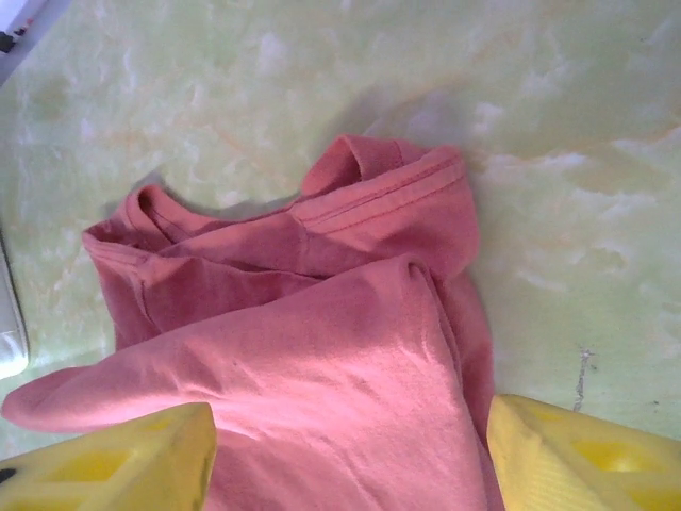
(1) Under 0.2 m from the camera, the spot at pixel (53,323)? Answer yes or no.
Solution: No
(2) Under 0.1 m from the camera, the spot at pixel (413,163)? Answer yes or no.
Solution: No
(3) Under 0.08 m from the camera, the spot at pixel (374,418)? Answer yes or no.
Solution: No
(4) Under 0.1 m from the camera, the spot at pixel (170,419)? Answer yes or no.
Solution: Yes
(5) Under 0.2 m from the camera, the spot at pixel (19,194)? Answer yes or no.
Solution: No
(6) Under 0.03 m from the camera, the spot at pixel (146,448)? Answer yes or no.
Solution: No
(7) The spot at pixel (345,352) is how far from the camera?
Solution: 0.15 m
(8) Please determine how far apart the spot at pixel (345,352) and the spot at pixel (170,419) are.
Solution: 0.08 m
